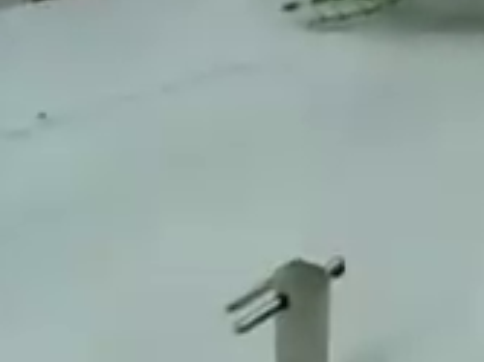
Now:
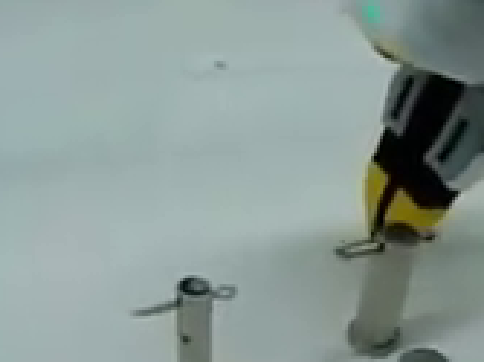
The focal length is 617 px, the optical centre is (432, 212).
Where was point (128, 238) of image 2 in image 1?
out of view
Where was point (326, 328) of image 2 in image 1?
out of view
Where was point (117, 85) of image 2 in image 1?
out of view
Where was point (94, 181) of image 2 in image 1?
out of view
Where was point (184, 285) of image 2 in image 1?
out of view
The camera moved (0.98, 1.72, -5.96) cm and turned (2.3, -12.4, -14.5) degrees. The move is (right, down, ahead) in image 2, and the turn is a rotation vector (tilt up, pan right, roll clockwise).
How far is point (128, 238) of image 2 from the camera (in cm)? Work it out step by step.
Match in image 1: out of view, so can't triangulate
Estimated depth ≈ 31.6 cm
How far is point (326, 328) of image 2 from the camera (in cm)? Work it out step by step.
Match in image 1: out of view, so can't triangulate
Estimated depth ≈ 30.0 cm
